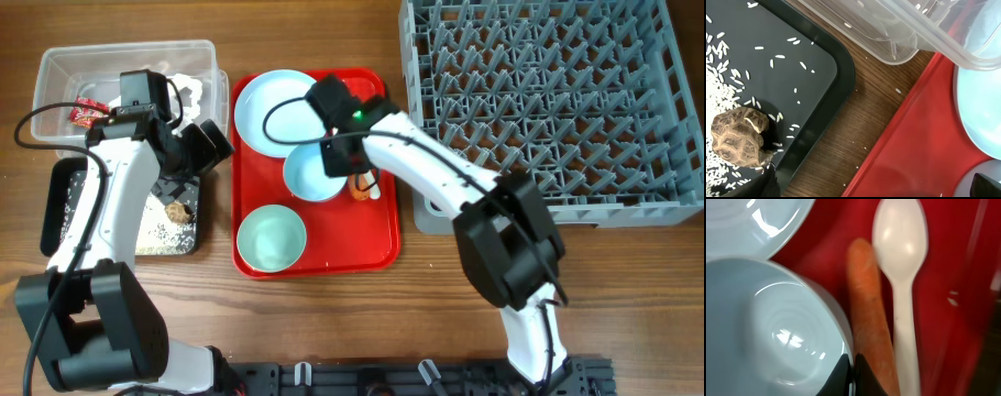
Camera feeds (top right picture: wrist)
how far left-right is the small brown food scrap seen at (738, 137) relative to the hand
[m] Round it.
Left 0.09 metres
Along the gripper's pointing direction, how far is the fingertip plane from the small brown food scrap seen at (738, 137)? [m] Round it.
0.05 metres
